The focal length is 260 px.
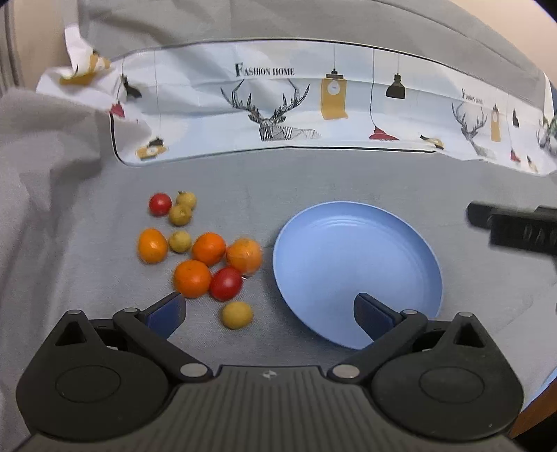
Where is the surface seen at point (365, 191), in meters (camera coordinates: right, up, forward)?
(0.148, 0.065, 0.387)

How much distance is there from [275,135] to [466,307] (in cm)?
43.8

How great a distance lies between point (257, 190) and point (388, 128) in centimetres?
39.9

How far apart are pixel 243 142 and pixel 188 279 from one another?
1.013 ft

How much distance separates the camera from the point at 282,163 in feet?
1.376

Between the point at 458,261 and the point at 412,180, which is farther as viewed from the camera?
the point at 412,180

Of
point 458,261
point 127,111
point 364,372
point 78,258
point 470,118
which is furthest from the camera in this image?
point 470,118

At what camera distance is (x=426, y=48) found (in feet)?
1.449

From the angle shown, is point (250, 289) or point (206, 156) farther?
point (206, 156)

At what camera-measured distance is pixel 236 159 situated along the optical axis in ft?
1.387

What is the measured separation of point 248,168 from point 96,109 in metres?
0.257

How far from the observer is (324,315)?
0.241m

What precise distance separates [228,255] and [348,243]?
0.146m

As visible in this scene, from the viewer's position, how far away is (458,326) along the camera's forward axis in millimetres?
69

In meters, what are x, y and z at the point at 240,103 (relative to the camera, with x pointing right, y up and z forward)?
(-0.066, 0.271, 0.493)

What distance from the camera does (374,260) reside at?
0.294 metres

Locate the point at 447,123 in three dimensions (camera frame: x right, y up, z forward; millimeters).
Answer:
(506, 314, 568)

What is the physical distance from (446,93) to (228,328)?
760 millimetres

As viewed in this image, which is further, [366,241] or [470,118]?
[470,118]

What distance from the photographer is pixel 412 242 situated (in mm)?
303

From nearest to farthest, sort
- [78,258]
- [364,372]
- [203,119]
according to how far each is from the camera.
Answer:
[364,372], [78,258], [203,119]

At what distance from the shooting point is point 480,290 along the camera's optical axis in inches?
10.41

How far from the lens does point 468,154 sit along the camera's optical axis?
53.0 centimetres
